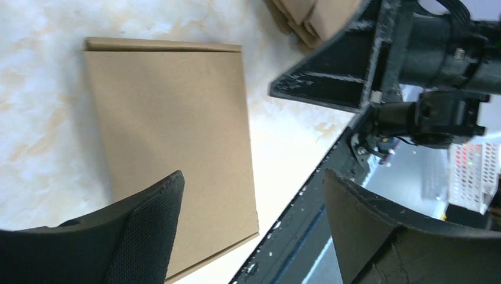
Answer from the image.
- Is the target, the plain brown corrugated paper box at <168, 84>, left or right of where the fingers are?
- Going by the photo, left.
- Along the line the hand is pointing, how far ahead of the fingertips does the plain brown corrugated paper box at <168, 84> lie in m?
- It's 0.088 metres.
